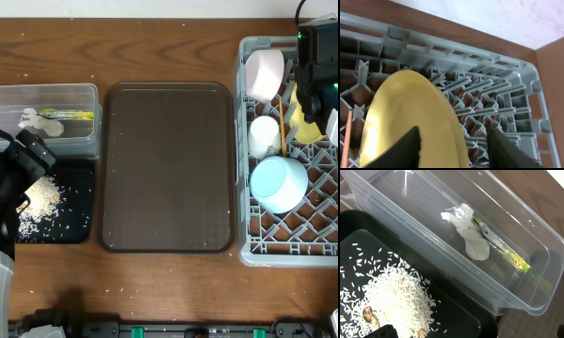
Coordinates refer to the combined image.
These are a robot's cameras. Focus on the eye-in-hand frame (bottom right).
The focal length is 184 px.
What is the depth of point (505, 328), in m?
0.326
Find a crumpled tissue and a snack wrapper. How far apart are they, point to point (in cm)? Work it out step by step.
Crumpled tissue: pixel (466, 229), depth: about 29.8 cm
Snack wrapper: pixel (503, 252), depth: about 31.3 cm
Difference in the image plane: about 7.2 cm
Depth difference = 31.3 - 29.8 = 1.5 cm
Distance = sqrt(difference in the image plane^2 + depth difference^2) = sqrt(7.2^2 + 1.5^2) = 7.4 cm
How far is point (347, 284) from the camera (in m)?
0.249
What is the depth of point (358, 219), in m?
0.254
